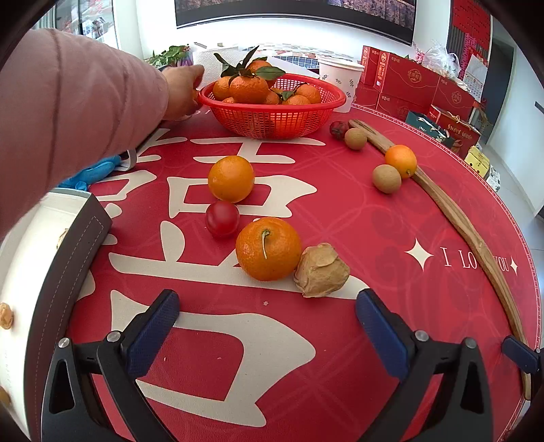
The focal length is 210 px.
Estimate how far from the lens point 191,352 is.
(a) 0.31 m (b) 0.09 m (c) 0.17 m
(b) 0.09 m
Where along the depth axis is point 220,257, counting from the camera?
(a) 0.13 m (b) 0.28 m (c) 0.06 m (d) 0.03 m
(a) 0.13 m
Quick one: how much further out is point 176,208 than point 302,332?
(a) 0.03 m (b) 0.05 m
(b) 0.05 m
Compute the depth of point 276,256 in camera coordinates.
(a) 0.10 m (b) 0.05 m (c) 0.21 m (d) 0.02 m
(a) 0.10 m
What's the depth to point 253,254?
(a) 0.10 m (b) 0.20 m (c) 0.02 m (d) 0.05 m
(a) 0.10 m
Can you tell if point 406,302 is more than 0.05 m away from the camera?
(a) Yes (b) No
(a) Yes
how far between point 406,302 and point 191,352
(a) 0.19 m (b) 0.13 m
(b) 0.13 m
